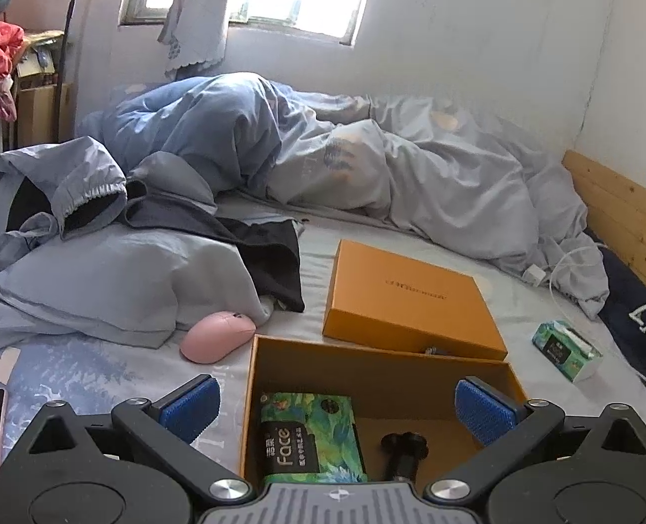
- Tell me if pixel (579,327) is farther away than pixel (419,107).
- Nope.
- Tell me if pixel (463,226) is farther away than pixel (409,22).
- Nope.
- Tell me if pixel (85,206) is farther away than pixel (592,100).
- Nope.
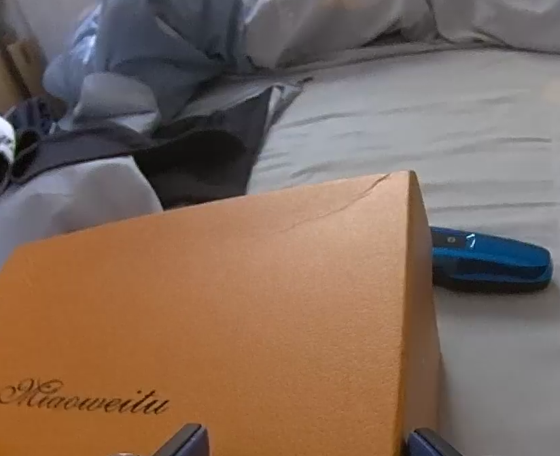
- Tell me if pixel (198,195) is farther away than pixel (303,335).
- Yep.
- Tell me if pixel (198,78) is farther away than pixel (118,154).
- Yep.
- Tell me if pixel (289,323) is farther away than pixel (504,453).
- Nope.
